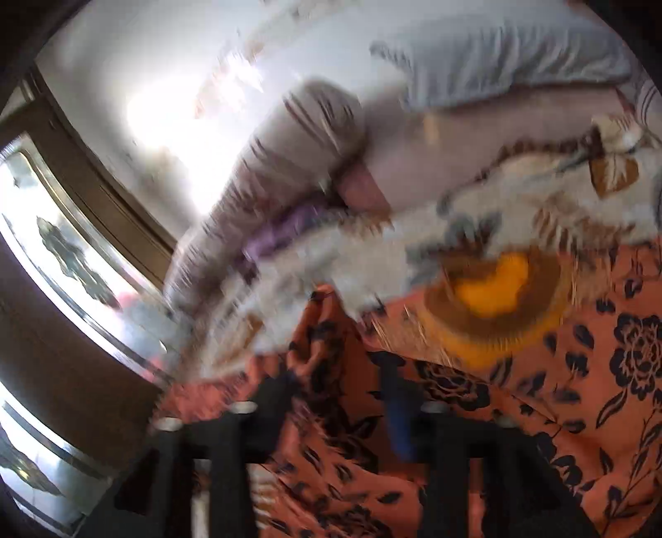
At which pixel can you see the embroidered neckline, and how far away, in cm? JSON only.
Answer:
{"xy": [492, 289], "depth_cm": 21.9}

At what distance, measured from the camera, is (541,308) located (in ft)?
0.58

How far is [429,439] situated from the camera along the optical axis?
0.224ft

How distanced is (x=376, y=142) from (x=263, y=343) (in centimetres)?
40.7

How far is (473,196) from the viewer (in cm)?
33.9

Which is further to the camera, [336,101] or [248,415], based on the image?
[336,101]

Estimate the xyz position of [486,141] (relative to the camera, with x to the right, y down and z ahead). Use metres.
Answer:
(0.248, -0.246, 0.310)

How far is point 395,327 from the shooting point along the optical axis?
27.5 cm

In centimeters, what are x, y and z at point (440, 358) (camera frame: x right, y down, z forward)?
(10.1, 6.4, 22.4)

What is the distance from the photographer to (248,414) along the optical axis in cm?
7.7

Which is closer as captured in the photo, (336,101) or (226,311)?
(336,101)

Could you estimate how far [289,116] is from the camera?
0.915 feet

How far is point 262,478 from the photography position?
239 millimetres

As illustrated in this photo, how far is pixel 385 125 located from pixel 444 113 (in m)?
0.11

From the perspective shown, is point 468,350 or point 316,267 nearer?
point 468,350

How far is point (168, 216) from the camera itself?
964 millimetres

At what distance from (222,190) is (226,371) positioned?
330mm

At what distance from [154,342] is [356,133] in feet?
3.35
